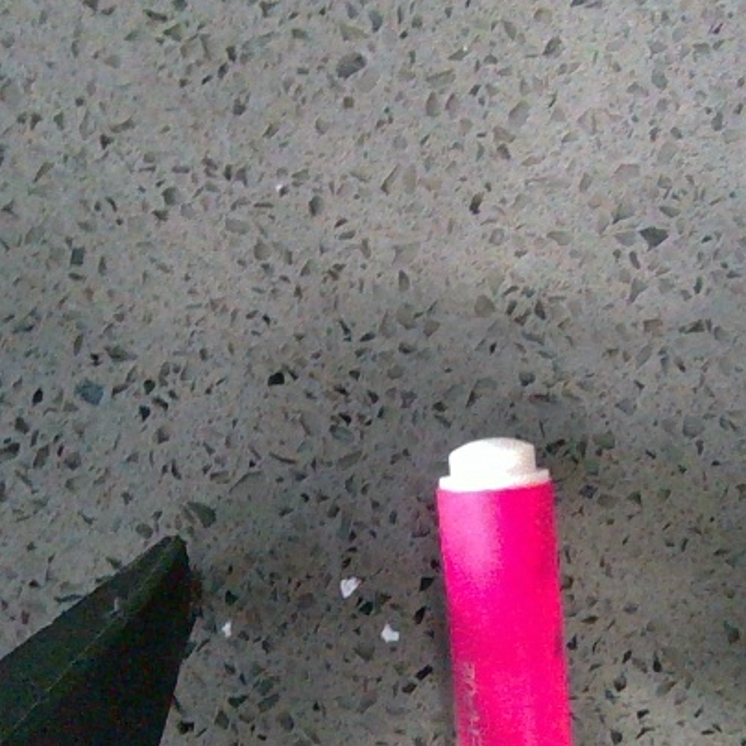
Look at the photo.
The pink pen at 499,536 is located 0.9 cm from the end effector's fingertips.
